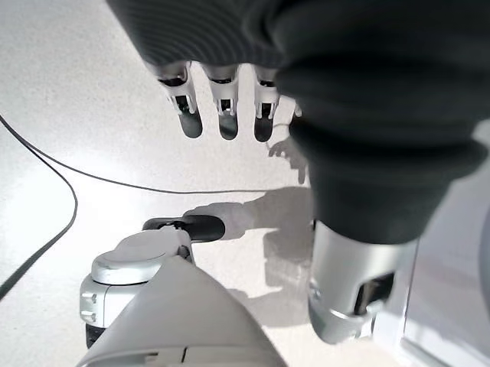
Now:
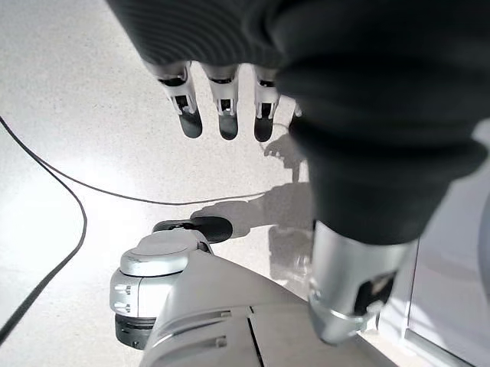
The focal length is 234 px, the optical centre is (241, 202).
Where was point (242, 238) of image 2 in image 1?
[236, 237]
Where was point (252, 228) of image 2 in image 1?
[247, 228]
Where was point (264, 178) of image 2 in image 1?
[260, 177]
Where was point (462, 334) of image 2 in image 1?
[459, 344]
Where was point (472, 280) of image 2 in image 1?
[471, 288]
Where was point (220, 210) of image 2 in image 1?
[213, 209]
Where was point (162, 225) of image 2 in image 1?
[152, 223]
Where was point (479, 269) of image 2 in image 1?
[479, 276]
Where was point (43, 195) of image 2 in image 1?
[32, 188]
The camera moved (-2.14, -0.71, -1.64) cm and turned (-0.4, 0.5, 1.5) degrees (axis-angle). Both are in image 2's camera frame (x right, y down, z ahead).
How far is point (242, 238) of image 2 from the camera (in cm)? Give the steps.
Same point in image 1: (236, 237)
Lens distortion: small
Corrected for the turn = (236, 237) rotated by (0.4, -0.5, -1.5) degrees = (235, 235)
Parallax in x = 235 - 242 = -7 px, too small to triangulate
Depth ≈ 67.2 cm
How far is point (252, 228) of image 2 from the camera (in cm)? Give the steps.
Same point in image 1: (247, 228)
Lens distortion: small
Corrected for the turn = (247, 228) rotated by (0.4, -0.5, -1.5) degrees = (246, 226)
Parallax in x = 246 - 252 = -6 px, too small to triangulate
Depth ≈ 67.7 cm
